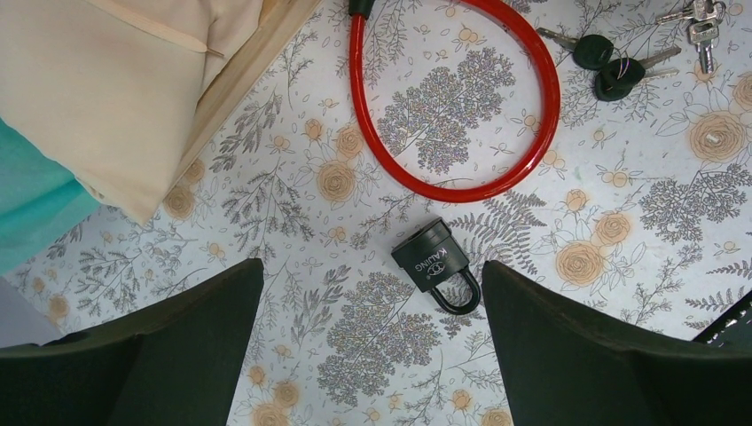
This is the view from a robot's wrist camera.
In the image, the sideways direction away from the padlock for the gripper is left.
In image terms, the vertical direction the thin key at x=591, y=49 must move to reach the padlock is down.
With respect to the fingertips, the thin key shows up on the right side of the frame.
